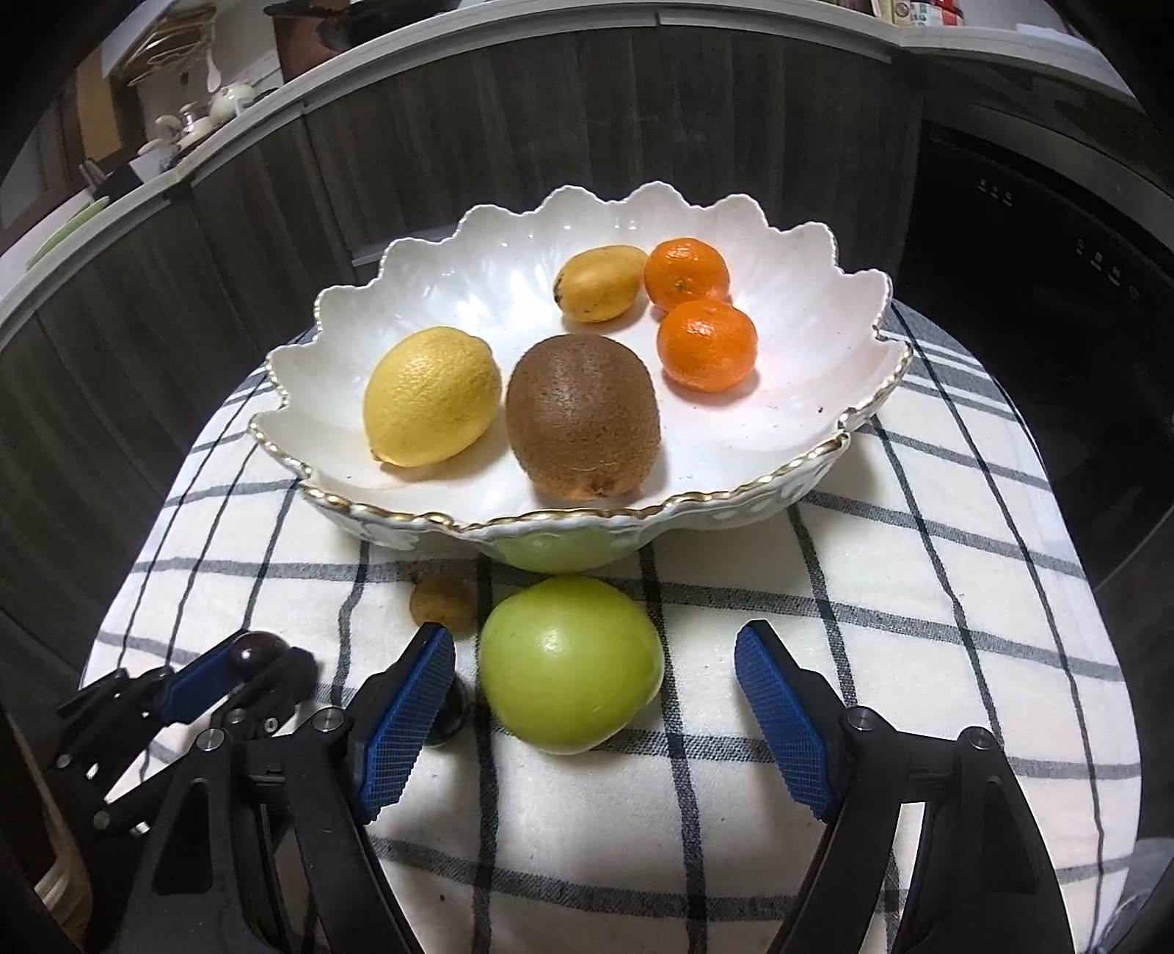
If I'm looking through this camera, how far away is the kiwi located at (580, 398)?
Roughly 140 millimeters.
Any idea how wide the kiwi located at (580, 398) is?
Roughly 51 millimeters.
If you measured straight from the green apple located at (572, 660) to the kiwi located at (580, 398) with a ruler, what would you get?
Roughly 80 millimeters.
Give me the depth of the white scalloped bowl located at (739, 455).
Roughly 170 millimeters.
Which would the camera see as farther away: the lemon located at (434, 392) or the green apple located at (572, 660)?
The lemon.
